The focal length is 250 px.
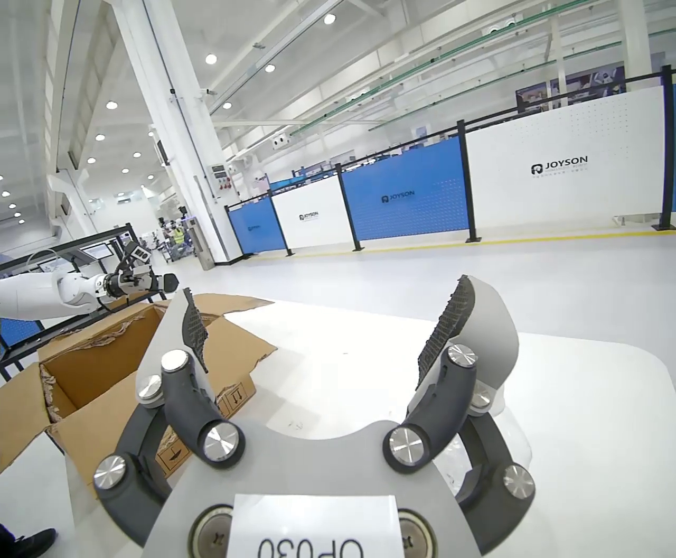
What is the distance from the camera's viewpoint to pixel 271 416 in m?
0.407

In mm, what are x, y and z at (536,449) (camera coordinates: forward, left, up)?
(249, -238, -185)

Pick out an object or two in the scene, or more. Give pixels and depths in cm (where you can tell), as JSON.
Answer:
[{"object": "fence panels", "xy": [423, 196], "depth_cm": 265.2}, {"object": "bolts", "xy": [403, 442]}]

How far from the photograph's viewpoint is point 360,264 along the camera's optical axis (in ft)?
9.373

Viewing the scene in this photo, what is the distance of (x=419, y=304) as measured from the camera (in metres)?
1.750

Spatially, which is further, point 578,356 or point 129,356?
point 129,356

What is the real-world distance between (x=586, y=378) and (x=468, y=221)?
2.539 metres

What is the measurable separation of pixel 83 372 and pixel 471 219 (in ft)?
9.413

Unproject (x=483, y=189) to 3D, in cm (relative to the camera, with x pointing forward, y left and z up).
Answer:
(227.1, -156.0, 82.1)

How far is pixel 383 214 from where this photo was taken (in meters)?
3.029

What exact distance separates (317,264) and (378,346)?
9.350 feet

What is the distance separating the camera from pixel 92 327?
1.870 feet

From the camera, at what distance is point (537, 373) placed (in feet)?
1.077

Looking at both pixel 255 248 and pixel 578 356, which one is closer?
pixel 578 356

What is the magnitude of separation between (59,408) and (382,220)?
306.6 centimetres

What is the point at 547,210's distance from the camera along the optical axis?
79.59 inches

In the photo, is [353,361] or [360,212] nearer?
[353,361]

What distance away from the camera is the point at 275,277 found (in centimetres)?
329.9
